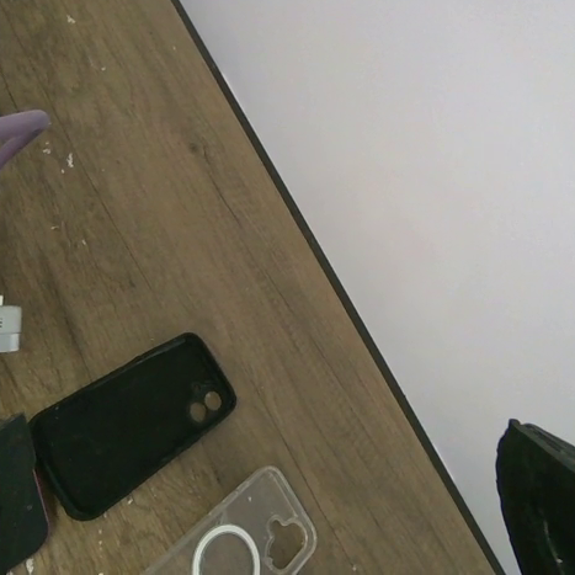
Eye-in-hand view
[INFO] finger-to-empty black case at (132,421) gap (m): 0.275
